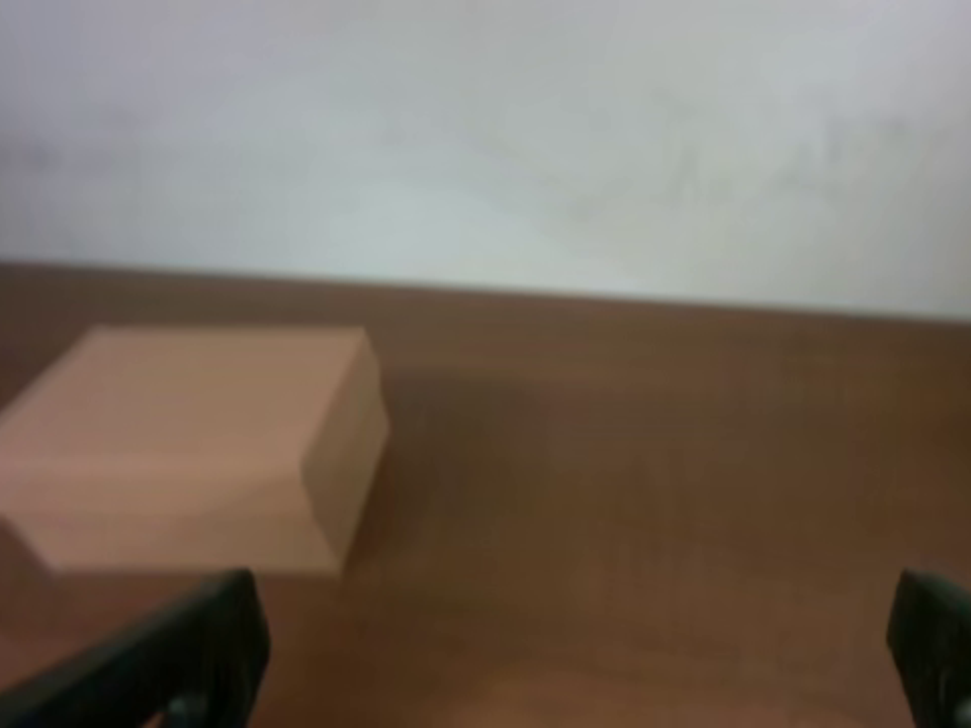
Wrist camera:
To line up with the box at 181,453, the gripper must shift left.
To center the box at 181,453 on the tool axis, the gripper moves 0.228 m to the left and 0.129 m down.
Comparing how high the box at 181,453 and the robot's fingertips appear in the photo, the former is higher.
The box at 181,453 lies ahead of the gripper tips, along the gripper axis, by 0.239 m.
